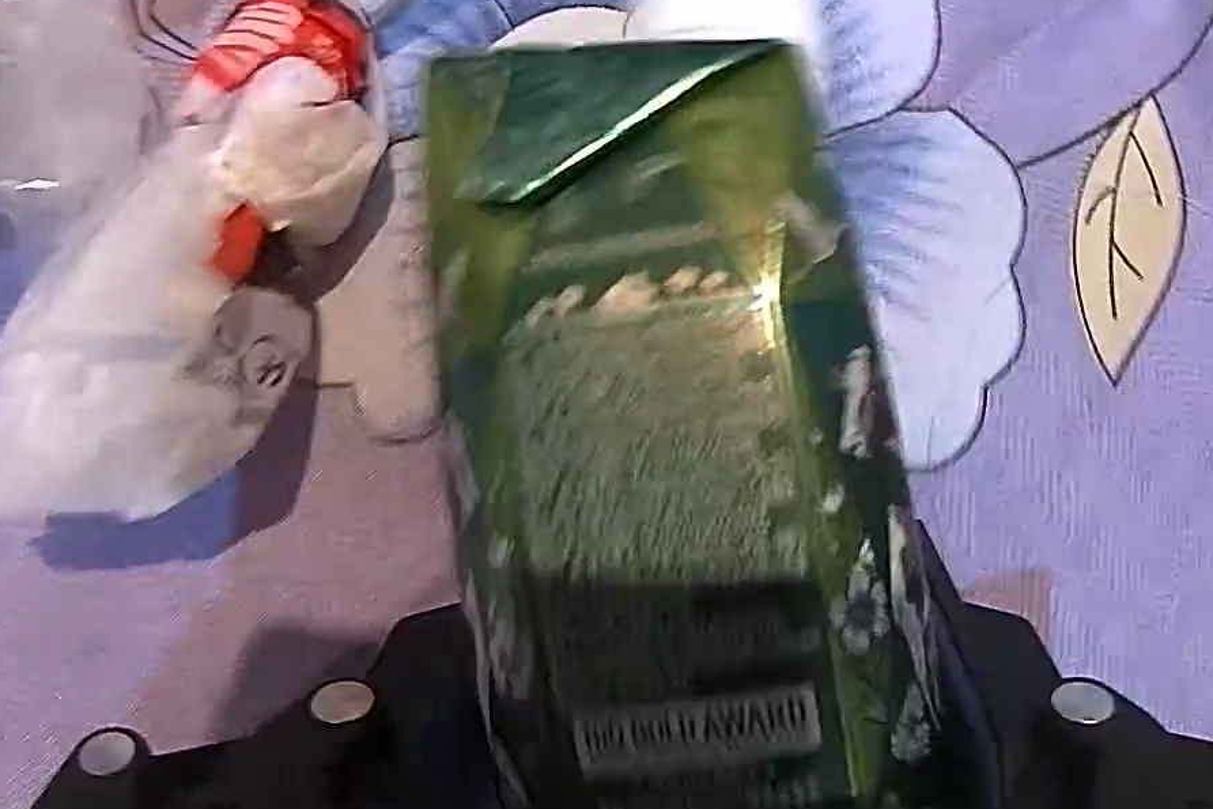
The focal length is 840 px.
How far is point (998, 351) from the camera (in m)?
0.14
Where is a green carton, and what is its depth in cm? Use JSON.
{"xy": [702, 548], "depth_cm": 8.6}
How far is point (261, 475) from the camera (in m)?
0.12
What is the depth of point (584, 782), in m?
0.08
